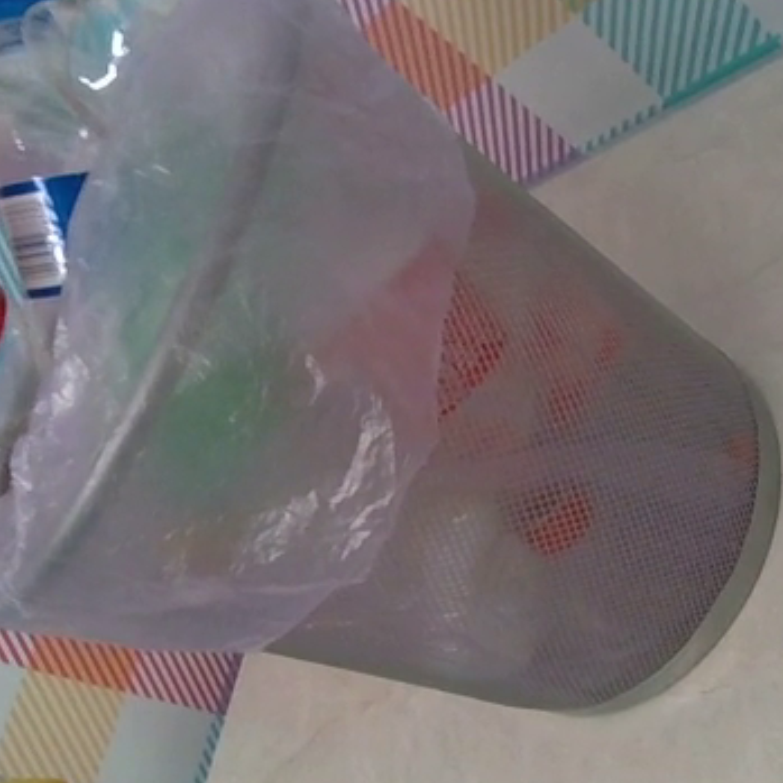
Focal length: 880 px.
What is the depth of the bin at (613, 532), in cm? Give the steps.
True size ≈ 18.6 cm
Opposite edges: (480, 697), (641, 291)
Size in pixels = √((641 − 480)² + (697 − 291)²) = 437 px
Distance from the camera = focal length × true size ÷ size in pixels = 880 × 18.6 ÷ 437 = 37.5 cm
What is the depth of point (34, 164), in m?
0.321
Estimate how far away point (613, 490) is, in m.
0.339
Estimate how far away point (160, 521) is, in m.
0.258
